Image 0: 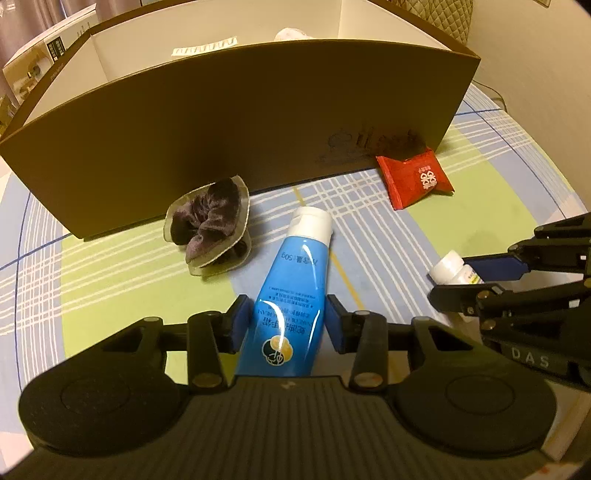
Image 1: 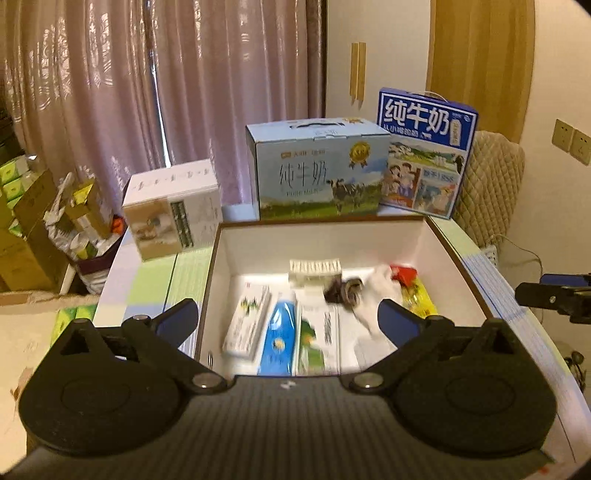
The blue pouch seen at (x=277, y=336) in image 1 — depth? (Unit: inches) 14.4
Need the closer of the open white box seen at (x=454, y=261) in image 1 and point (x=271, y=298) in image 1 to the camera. open white box seen at (x=454, y=261) in image 1
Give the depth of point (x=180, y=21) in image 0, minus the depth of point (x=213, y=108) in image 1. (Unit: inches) -39.8
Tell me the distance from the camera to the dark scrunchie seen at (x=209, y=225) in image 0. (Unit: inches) 6.0
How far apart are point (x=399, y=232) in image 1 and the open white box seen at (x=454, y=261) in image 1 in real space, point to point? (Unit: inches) 4.6
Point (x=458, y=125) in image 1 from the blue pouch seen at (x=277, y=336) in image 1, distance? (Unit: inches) 21.5
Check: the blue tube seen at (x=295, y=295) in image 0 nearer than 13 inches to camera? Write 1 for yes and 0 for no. 1
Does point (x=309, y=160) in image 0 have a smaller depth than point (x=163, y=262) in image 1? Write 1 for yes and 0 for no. 1
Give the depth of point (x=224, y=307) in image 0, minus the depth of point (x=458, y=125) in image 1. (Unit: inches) -12.0
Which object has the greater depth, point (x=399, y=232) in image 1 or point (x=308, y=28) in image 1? point (x=308, y=28) in image 1
